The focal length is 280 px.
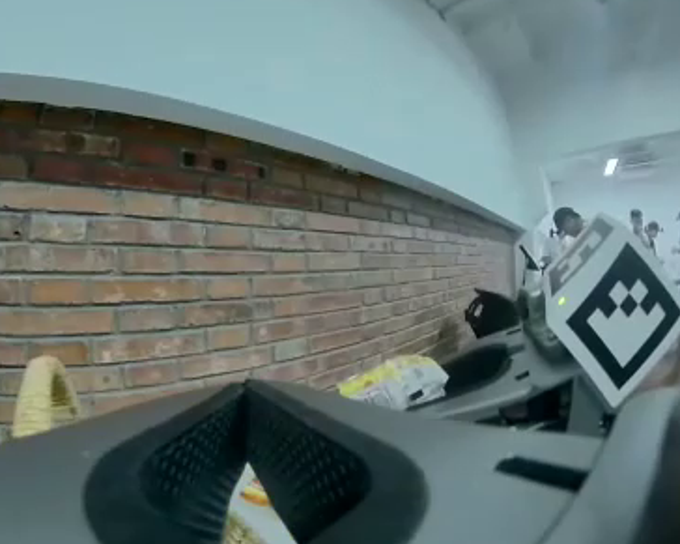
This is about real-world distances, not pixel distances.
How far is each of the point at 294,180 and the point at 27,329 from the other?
72.1 centimetres

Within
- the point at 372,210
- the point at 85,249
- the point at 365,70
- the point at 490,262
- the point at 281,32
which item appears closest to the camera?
the point at 85,249

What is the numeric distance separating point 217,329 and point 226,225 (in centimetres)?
24.3

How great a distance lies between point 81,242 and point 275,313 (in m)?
0.48

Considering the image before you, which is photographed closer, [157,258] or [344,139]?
[157,258]

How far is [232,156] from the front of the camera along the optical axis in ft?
1.99

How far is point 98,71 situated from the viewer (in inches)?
10.51

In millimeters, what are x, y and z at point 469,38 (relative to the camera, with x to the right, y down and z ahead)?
(1310, -1976, 2103)

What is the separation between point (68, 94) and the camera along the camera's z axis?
0.871ft

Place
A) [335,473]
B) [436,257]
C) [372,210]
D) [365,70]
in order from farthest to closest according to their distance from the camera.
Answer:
[436,257] > [372,210] > [365,70] > [335,473]

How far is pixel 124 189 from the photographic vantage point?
424 millimetres

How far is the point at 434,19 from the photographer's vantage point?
1.49 m

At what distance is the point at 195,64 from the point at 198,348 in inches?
23.29

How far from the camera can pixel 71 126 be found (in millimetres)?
330

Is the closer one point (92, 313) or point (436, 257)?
point (92, 313)

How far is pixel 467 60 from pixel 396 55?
140.1 cm

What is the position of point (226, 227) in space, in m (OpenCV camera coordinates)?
(-0.253, -0.102, 0.602)

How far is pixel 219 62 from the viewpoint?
0.43 m

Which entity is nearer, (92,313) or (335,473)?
(335,473)

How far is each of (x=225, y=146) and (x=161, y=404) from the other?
25.64 inches

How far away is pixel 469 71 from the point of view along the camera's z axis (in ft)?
6.11

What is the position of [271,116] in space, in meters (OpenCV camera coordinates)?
(-0.127, -0.327, 0.530)

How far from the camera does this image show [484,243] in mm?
2126
